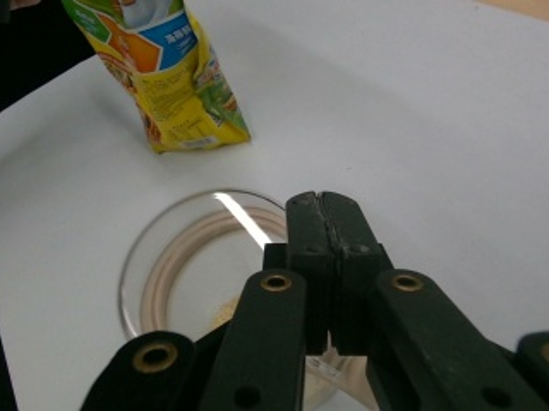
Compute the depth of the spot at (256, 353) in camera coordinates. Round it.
5 cm

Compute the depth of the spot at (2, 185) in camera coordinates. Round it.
39 cm

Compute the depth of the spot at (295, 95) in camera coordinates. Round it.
35 cm

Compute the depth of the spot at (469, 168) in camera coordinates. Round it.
25 cm

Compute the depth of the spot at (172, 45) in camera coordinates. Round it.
24 cm

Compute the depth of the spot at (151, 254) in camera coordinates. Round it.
29 cm

